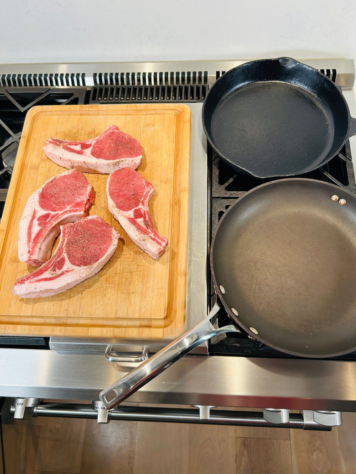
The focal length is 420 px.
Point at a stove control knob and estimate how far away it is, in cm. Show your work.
Pixel: (327, 417)
Opposite edges: (313, 415), (341, 420)
Apparent size = sqrt((341 - 313)^2 + (420 - 415)^2) = 28 px
Actual size ≈ 5.3 cm
Depth = focal length * actual size / apparent size = 420 * 5.3 / 28 = 79.5 cm
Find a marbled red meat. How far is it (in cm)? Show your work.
Pixel: (71, 258)
Opposite edges: (21, 297), (111, 227)
Apparent size = sqrt((111 - 21)^2 + (297 - 227)^2) = 114 px
Actual size ≈ 20.7 cm
Depth = focal length * actual size / apparent size = 420 * 20.7 / 114 = 76.3 cm
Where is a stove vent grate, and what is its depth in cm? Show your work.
Pixel: (148, 94)
Opposite edges: (90, 94), (207, 92)
Apparent size = sqrt((207 - 90)^2 + (94 - 92)^2) = 117 px
Actual size ≈ 25.8 cm
Depth = focal length * actual size / apparent size = 420 * 25.8 / 117 = 92.6 cm
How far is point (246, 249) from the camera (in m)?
0.763
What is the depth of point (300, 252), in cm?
75.7
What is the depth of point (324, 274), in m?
0.740
